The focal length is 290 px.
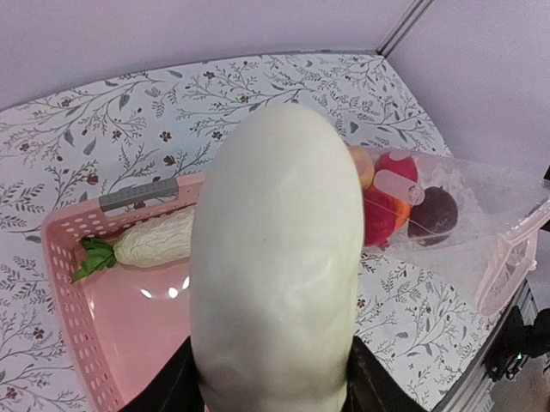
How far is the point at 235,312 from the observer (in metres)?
0.063

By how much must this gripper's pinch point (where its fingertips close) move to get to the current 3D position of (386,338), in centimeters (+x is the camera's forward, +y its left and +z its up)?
(28.0, -16.6, -14.7)

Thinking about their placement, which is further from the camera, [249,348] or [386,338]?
[386,338]

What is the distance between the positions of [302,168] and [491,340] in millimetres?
654

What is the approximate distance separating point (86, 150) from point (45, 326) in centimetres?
23.1

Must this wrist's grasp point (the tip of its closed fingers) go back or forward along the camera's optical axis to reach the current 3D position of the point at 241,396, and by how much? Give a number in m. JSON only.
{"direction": "back", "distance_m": 0.028}

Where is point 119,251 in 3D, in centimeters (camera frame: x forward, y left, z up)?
(27.0, 15.7, -5.0)

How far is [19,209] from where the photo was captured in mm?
275

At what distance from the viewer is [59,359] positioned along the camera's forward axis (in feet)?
0.768

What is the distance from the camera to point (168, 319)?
293 mm

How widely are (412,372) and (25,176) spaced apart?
0.622 metres

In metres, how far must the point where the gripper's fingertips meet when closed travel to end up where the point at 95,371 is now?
0.229

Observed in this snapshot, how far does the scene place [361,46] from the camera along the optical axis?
0.665 meters

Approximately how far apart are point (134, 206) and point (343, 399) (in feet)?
0.845

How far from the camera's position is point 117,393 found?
9.11 inches

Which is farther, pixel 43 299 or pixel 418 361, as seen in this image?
pixel 418 361

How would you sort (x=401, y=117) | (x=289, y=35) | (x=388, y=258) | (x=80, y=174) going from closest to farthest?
1. (x=80, y=174)
2. (x=388, y=258)
3. (x=289, y=35)
4. (x=401, y=117)

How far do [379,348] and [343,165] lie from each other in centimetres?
38.9

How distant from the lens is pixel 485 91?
1.749ft

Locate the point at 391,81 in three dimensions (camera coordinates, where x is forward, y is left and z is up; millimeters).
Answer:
(636, -291, 294)

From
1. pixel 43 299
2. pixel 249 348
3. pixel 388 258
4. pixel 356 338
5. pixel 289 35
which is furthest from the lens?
pixel 289 35

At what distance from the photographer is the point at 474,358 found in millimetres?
412

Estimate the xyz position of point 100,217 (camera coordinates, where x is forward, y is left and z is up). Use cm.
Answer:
(25.5, 17.0, -1.5)

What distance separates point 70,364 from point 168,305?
0.140 m

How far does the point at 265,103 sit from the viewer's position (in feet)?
1.529

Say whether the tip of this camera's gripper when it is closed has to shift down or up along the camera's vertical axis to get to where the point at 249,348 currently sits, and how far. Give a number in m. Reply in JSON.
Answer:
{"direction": "up", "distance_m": 0.017}
